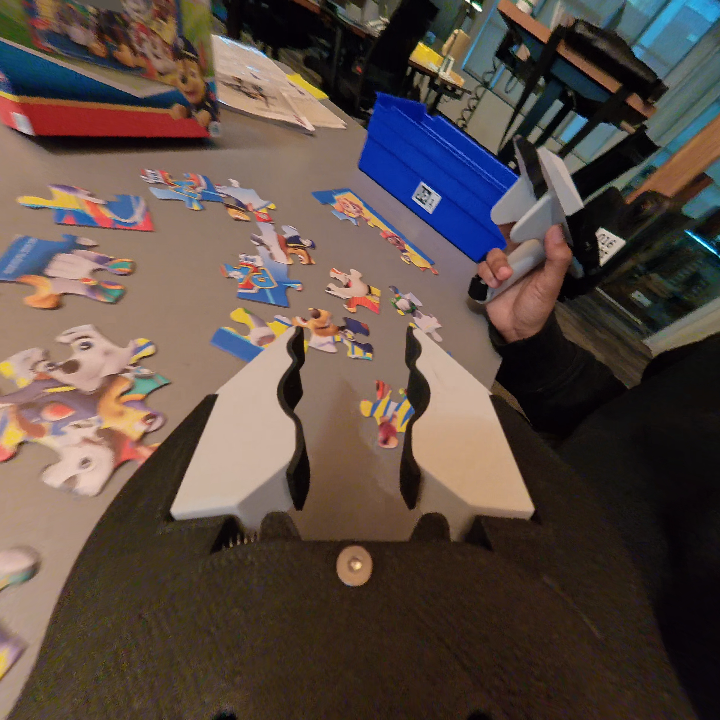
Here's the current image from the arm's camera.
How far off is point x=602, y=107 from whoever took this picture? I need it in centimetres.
118.2 cm

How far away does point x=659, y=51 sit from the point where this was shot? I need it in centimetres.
449.1 cm

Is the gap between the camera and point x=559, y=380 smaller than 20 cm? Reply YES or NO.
NO

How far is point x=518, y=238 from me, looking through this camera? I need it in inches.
11.7 in

